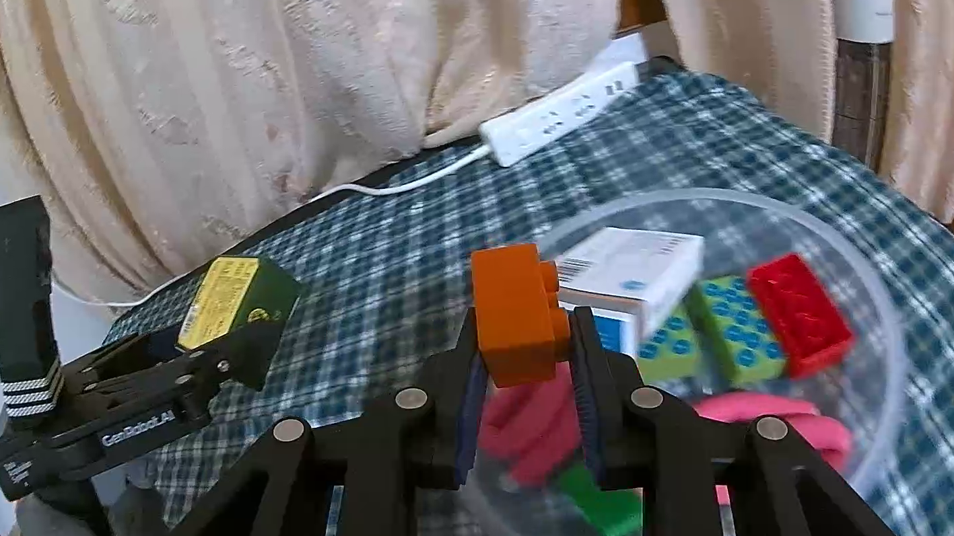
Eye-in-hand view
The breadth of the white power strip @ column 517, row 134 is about 5 centimeters.
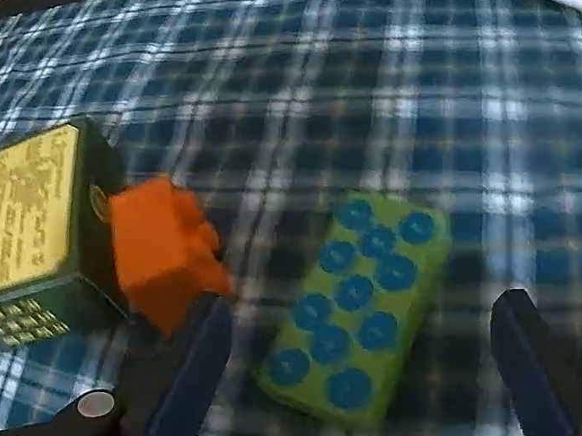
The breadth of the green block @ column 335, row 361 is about 3 centimeters.
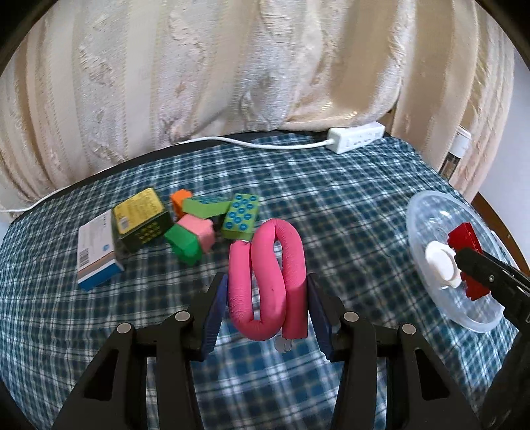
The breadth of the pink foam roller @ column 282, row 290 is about 4 centimeters.
